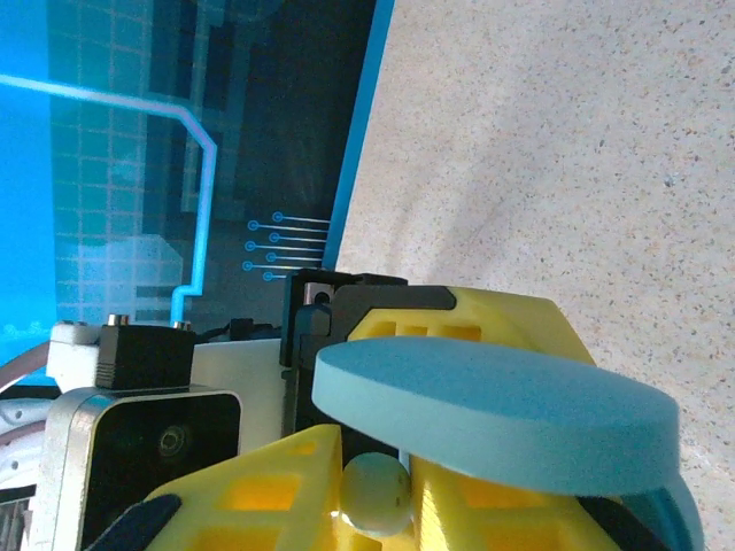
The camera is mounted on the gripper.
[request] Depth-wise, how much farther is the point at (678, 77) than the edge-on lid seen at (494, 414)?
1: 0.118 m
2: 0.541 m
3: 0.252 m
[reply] 3: 0.252 m
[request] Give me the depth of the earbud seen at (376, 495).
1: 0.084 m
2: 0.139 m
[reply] 1: 0.084 m
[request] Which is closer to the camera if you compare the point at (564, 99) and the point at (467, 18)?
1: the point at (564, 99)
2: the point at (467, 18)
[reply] 1: the point at (564, 99)
